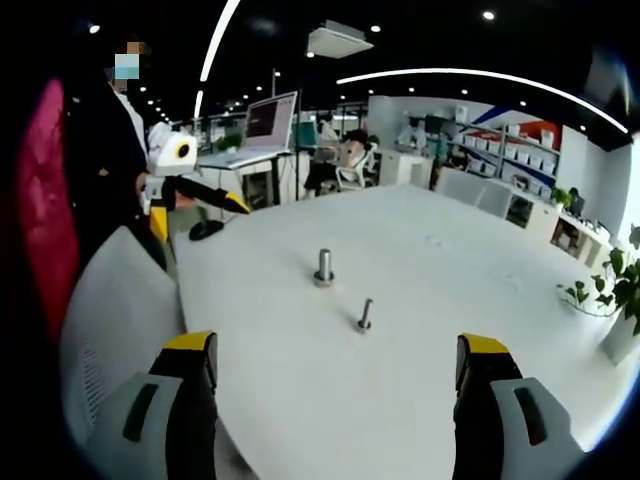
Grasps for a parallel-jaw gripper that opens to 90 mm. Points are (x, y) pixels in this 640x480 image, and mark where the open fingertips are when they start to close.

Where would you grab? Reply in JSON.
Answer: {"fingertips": [[353, 312], [378, 322]]}

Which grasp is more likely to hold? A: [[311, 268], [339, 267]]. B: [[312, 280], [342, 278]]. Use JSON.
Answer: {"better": "A", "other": "misses"}

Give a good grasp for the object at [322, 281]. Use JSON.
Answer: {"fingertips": [[308, 265], [342, 268]]}

